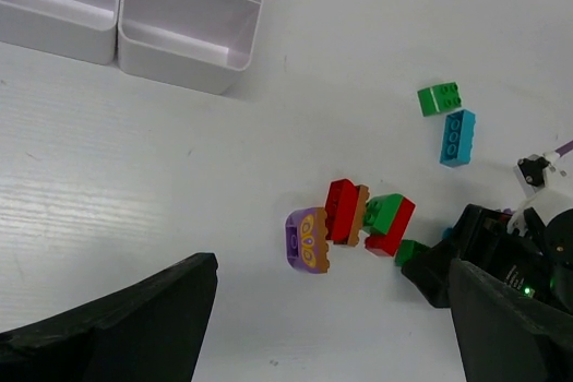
**Question:** Is the white plastic divided tray located at x=190, y=6 sitting left or right of the green brick located at x=382, y=207 in the photo?
(A) left (B) right
**Answer:** A

**Question:** On the screen, which way vertically is the white plastic divided tray located at x=190, y=6 from the green brick located at x=382, y=207? Up or down?
(A) up (B) down
**Answer:** A

